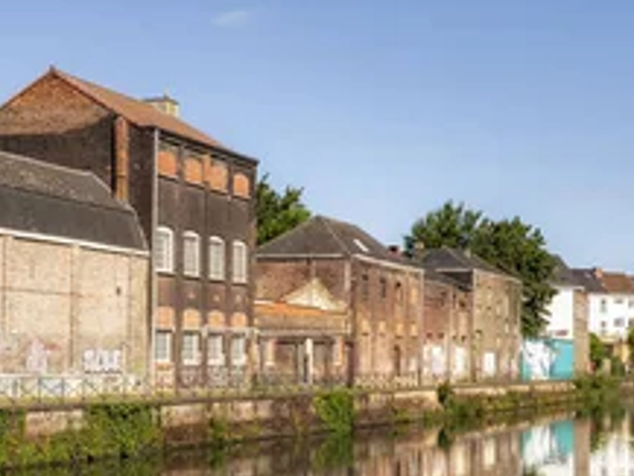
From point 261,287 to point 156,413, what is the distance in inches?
870

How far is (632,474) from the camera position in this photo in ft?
105

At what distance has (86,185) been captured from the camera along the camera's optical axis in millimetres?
43082

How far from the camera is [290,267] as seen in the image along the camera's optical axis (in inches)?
2290

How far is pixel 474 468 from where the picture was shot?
3450 centimetres

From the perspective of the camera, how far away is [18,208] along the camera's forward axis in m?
38.4

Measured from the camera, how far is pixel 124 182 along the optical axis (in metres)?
44.3

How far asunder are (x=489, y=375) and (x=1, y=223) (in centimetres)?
4156

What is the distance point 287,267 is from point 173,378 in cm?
1471

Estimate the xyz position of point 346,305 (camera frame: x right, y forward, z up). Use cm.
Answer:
(133, 5658, -298)

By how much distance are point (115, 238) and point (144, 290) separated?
2.16m

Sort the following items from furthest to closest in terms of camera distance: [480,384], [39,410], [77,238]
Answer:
[480,384], [77,238], [39,410]

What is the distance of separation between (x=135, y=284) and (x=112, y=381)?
3875mm

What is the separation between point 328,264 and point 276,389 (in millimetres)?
12379

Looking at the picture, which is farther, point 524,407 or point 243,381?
point 524,407

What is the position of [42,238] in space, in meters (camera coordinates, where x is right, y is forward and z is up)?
(-7.75, 38.42, -0.04)

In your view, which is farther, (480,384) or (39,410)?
(480,384)

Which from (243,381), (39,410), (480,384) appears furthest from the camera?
(480,384)

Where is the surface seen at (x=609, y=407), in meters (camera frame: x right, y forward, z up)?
(17.28, 73.57, -10.10)

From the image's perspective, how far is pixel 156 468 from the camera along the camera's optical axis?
33190 millimetres

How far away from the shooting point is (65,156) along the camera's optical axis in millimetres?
45540

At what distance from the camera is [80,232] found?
4043 cm

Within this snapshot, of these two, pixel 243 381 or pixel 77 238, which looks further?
pixel 243 381
